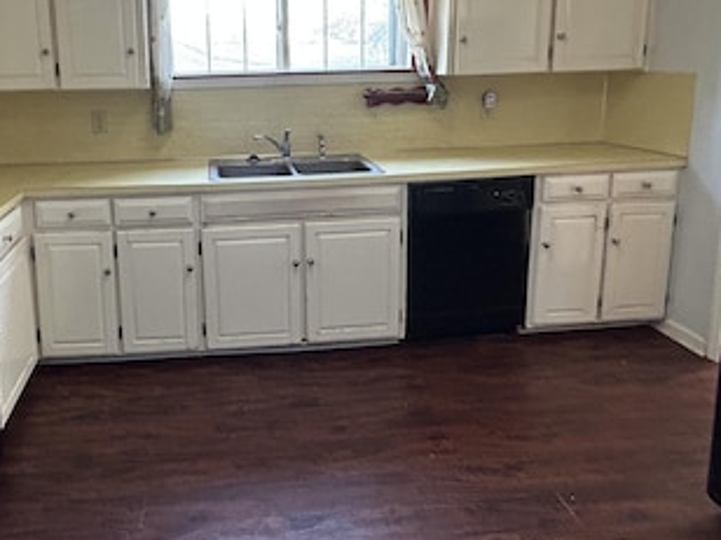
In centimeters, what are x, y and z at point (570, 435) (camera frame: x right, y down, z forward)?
(76, 60, 282)

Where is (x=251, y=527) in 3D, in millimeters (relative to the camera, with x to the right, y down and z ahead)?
(-359, 790, 2201)

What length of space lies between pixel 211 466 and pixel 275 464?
23 centimetres

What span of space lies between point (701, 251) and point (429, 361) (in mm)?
1397

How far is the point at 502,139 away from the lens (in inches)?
154

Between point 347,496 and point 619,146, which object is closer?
point 347,496

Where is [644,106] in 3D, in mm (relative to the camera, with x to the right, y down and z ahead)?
(1470, -892, 3729)

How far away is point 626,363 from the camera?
3452 millimetres

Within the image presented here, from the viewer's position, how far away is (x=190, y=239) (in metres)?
3.02

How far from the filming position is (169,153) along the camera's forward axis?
3.47m

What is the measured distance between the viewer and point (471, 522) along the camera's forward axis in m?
2.30

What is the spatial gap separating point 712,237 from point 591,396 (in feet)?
3.23

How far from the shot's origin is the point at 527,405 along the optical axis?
9.90 feet

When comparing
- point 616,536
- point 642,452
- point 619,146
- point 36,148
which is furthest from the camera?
point 619,146

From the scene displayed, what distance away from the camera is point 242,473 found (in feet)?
8.07

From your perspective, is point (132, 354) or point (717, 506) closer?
point (717, 506)

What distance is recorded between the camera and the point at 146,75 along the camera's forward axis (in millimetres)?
3129

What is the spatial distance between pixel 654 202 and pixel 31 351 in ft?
10.1

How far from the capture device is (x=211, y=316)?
3.17 metres

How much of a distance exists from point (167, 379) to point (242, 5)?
6.48ft

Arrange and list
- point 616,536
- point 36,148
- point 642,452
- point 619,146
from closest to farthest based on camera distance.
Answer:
point 616,536 → point 642,452 → point 36,148 → point 619,146

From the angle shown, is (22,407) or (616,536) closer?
(616,536)

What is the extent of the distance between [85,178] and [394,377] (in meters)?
1.70
